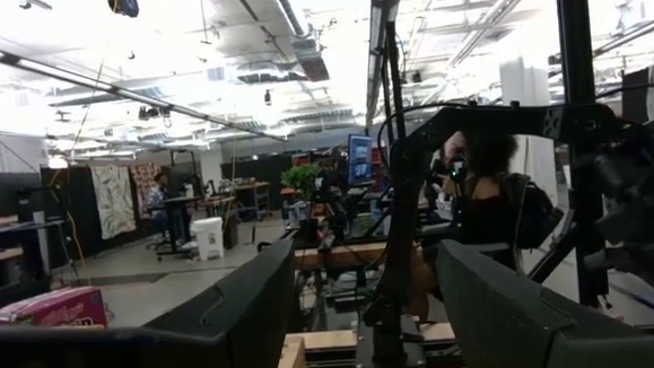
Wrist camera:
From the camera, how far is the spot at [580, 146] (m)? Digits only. 0.48
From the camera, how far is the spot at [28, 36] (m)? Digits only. 3.95
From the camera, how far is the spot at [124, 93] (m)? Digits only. 5.34
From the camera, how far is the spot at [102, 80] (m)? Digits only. 5.07
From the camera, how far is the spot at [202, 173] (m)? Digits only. 5.72
